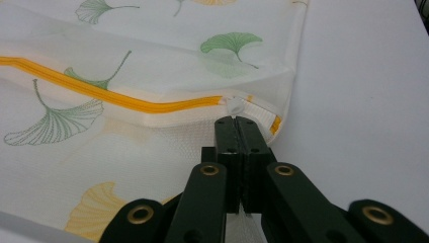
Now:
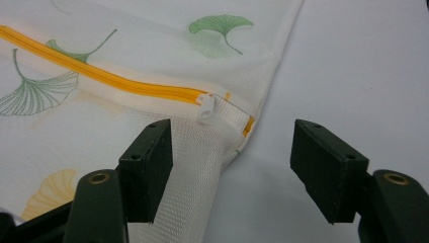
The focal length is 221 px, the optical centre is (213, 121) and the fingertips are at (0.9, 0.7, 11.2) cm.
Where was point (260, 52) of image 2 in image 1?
[274, 65]
